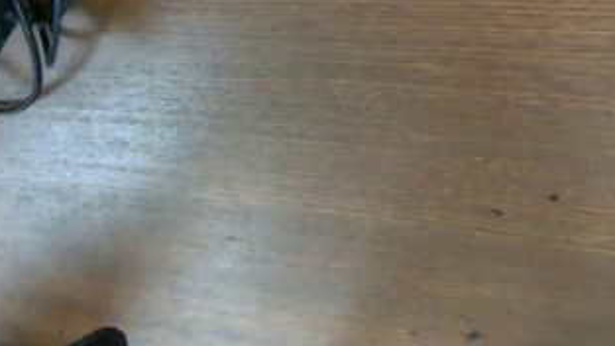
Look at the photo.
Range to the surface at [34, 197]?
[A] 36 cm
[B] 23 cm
A
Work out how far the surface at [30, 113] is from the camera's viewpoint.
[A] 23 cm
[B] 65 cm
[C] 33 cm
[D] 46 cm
C
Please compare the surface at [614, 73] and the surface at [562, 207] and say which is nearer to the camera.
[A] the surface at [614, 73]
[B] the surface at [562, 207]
A
